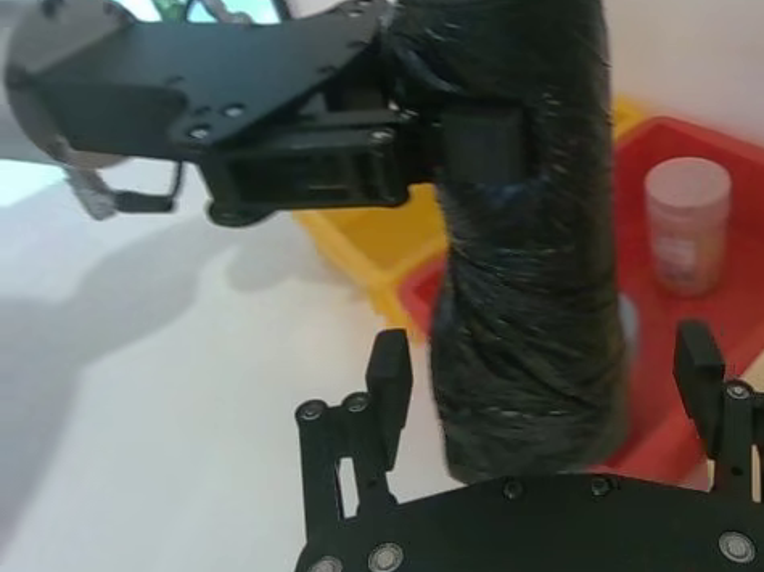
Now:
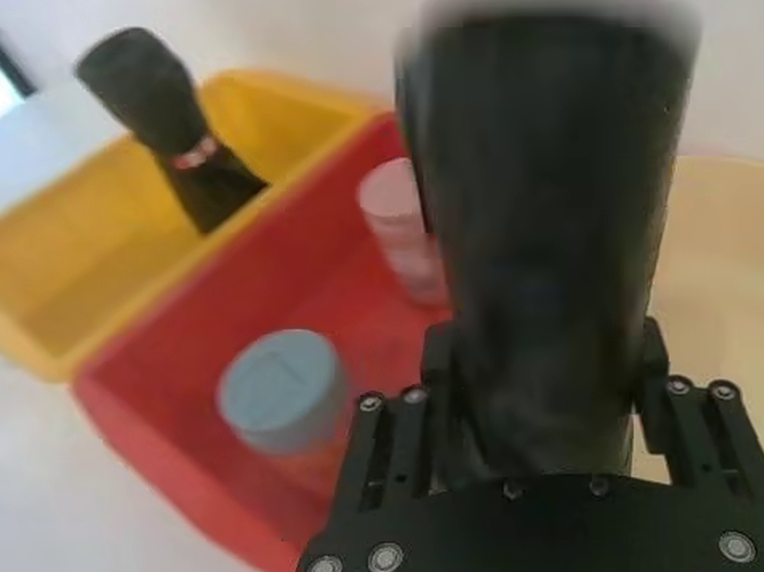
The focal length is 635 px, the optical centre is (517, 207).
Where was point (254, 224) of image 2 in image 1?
hidden
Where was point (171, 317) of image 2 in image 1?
hidden
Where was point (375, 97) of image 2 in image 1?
[643, 101]
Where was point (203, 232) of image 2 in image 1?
hidden
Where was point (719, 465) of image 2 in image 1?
on the gripper
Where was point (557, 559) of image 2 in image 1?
on the gripper
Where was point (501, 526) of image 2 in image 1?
on the gripper
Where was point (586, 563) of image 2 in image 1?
on the gripper
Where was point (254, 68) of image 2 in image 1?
hidden
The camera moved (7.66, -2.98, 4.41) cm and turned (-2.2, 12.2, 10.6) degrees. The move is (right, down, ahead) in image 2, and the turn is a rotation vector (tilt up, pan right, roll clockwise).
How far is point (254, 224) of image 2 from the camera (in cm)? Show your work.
Match in image 1: hidden, so can't triangulate
Depth by eye ≈ 36.3 cm
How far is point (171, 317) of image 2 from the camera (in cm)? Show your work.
Match in image 1: hidden, so can't triangulate
Depth by eye ≈ 32.7 cm
